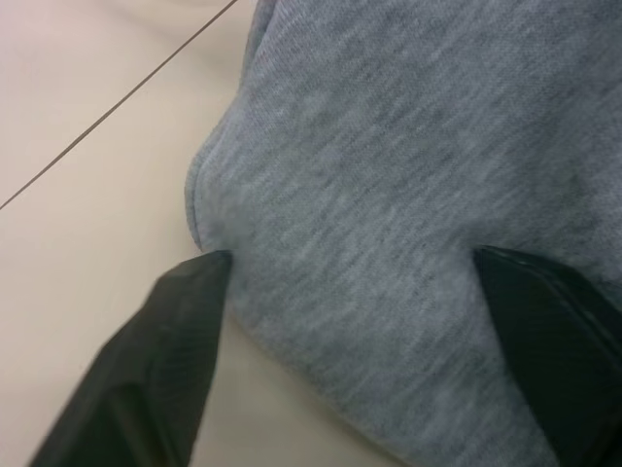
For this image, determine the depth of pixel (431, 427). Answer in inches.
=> 3.5
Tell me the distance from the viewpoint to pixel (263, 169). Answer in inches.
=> 3.8
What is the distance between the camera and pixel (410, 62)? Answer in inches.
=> 3.5
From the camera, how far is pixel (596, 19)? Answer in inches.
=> 3.2
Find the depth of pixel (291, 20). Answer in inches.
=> 3.6
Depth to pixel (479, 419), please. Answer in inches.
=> 3.4
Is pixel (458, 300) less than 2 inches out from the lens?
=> no
